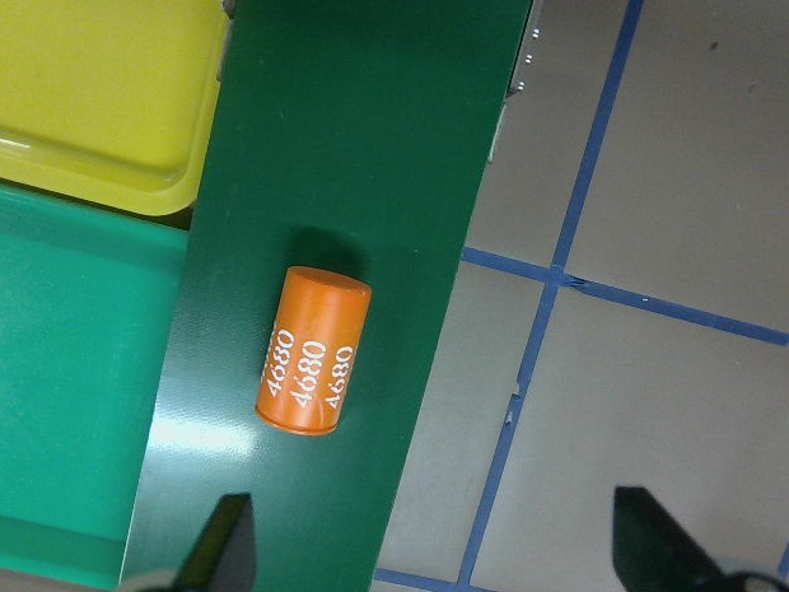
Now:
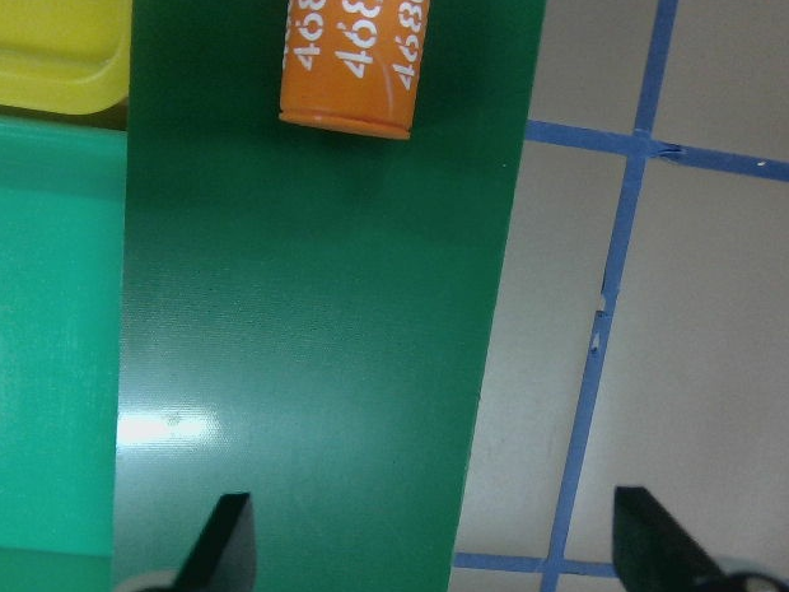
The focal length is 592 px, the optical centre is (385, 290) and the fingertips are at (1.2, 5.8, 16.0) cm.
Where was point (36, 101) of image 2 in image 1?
[115, 201]
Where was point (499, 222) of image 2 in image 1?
[431, 342]
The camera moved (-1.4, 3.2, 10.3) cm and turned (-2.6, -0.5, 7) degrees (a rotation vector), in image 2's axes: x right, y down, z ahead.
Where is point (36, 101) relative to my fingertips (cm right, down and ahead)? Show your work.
In image 1: (115, 201)
Lens distortion: small
Corrected for the turn = (115, 201) rotated by (2.6, 0.5, -7) degrees = (109, 207)
Disparity in y = 207 - 101 = 106 px
Pixels from centre = 207 - 290 = -83 px
Depth = (focal length * move down - pixels from centre * move ahead) / disparity = (592 * 3.2 - (-83) * 10.3) / 106 = (1894.4 - (-854.9)) / 106 = 2749.3 / 106 = 25.9 cm
Right of the camera = (x - centre x) * depth / focal length = (36 - 385) * 25.9 / 592 = -15.3 cm
Down from the camera = (y - centre y) * depth / focal length = (101 - 290) * 25.9 / 592 = -8.3 cm
From the fingertips = (right, down, depth) - fingertips = (-15.3, -8.3, 25.9) - (1.2, 5.8, 16.0) = (-16.5, -14.1, 9.9) cm
Between the fingers? no
